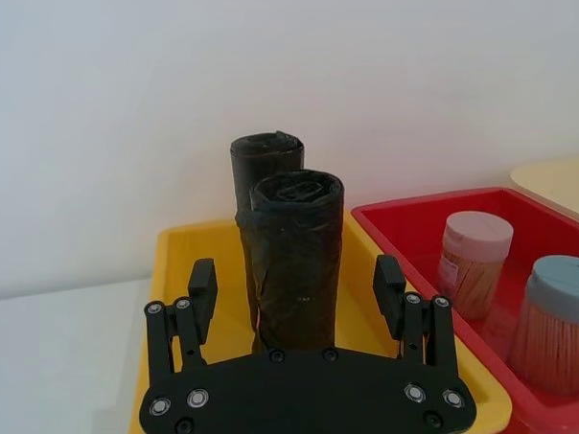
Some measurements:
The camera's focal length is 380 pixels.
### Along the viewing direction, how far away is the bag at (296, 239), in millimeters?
171mm, roughly.

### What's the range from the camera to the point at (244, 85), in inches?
Its depth is about 13.0in.

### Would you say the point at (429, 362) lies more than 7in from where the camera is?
No.

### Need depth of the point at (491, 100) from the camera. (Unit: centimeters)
I'd say 40.3cm.

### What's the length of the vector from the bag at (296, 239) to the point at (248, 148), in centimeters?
About 10.1cm.

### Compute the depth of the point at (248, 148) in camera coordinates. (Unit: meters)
I'd estimate 0.250m.

